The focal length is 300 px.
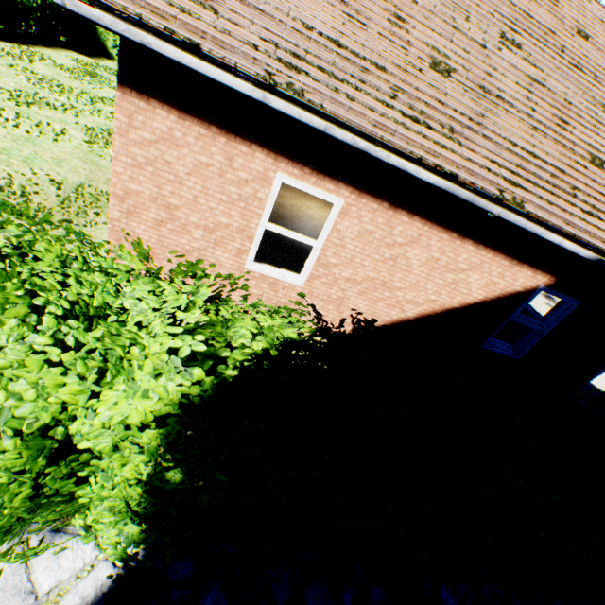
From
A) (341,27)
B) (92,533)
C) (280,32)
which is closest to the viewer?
(92,533)

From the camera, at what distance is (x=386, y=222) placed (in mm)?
4660

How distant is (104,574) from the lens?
2.38 m

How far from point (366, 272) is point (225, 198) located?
253 centimetres

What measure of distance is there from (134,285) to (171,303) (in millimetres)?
429

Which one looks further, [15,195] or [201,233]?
[15,195]

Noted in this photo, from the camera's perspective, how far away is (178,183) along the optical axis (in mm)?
4227

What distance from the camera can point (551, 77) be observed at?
5574mm

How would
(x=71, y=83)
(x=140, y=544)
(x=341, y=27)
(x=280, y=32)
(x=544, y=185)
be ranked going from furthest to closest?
(x=71, y=83)
(x=544, y=185)
(x=341, y=27)
(x=280, y=32)
(x=140, y=544)

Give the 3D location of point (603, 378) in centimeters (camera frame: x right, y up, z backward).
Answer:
(1066, -269, -1071)

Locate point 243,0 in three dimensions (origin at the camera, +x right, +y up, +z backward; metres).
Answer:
(-0.70, 3.57, -3.57)

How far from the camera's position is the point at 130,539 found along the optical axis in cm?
213

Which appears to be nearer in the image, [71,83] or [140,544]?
[140,544]

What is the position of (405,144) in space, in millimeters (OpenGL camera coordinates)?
(1319, 2035, -3889)

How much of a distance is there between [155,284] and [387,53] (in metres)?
4.52

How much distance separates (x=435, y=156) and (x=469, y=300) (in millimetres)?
2768

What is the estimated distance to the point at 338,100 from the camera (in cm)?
369

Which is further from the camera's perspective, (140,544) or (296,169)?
(296,169)

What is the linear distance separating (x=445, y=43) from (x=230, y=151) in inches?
152

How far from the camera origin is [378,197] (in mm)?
4434

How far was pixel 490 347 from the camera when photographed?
626 centimetres

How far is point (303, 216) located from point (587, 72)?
8.11 m

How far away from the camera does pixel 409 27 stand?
4.51 m
